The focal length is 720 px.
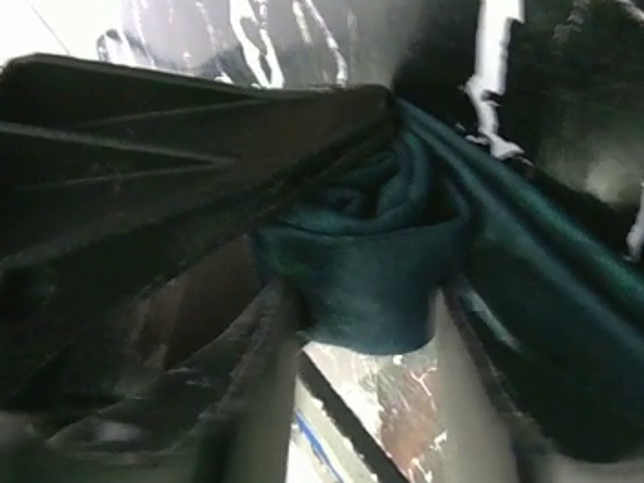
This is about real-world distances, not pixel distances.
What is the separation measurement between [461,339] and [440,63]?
0.168ft

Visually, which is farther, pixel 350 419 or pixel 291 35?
pixel 350 419

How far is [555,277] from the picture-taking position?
12.3cm

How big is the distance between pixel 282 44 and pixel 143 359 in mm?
88

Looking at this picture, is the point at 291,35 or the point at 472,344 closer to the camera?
the point at 472,344

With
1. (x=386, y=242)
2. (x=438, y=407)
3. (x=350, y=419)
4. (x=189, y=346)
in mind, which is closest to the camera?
(x=386, y=242)

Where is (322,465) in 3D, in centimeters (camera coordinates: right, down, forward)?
(0.1, 13.1, 42.9)

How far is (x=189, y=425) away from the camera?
8.0 centimetres

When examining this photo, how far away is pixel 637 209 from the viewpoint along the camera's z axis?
105 mm

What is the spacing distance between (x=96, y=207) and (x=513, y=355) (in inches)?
3.00

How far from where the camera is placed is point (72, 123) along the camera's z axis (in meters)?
0.151

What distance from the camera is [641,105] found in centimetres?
9.4

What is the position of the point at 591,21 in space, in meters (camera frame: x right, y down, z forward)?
(0.037, -0.030, 0.094)

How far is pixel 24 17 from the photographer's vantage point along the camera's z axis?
66.4 cm

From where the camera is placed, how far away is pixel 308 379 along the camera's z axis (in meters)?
0.380

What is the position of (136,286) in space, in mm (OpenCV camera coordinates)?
(-30, 7, 122)

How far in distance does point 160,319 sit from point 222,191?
51 mm

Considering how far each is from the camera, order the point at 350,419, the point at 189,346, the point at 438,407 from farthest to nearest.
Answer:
the point at 350,419
the point at 438,407
the point at 189,346

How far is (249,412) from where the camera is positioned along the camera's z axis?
0.099m

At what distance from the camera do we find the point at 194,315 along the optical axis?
16.4cm

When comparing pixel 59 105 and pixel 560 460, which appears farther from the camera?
pixel 59 105

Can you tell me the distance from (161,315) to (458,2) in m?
0.095

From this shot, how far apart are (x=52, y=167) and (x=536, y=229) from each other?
0.294 ft
